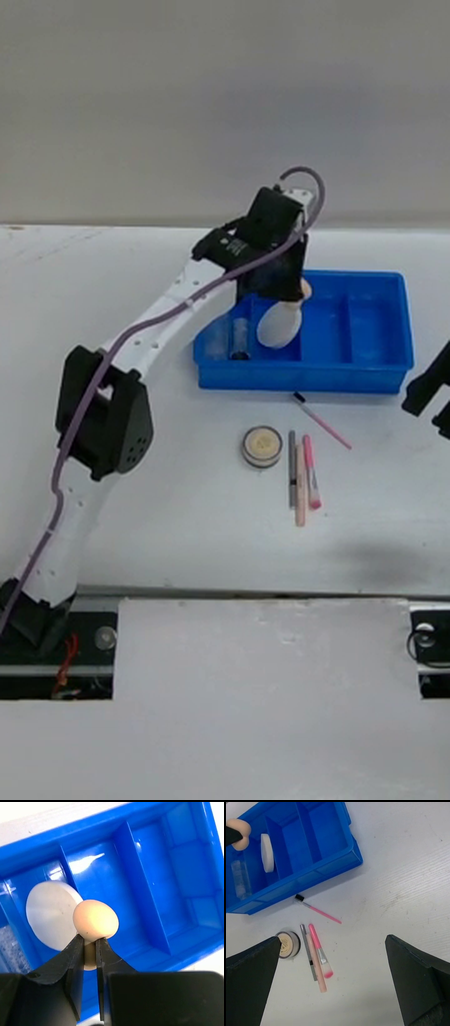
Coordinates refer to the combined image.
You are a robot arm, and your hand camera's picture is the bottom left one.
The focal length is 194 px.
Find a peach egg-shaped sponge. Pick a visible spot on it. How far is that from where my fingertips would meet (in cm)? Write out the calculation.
Where the fingertips would meet: pixel (89, 938), depth ~ 14.9 cm
Peach egg-shaped sponge: pixel (96, 921), depth ~ 12.8 cm
Forward = object depth - fingertip depth = 12.8 - 14.9 = -2.1 cm
Right of the fingertips ~ 0.5 cm
Down from the fingertips ~ -1.4 cm
Total distance = sqrt(forward**2 + right**2 + down**2) = sqrt((-2.1)**2 + 0.5**2 + (-1.4)**2) = 2.6 cm
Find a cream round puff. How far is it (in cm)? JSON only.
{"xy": [50, 913], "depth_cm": 22.7}
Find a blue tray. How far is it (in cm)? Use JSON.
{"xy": [187, 863], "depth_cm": 27.3}
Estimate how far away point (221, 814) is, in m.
0.312
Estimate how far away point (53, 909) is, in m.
0.225
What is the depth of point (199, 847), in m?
0.241
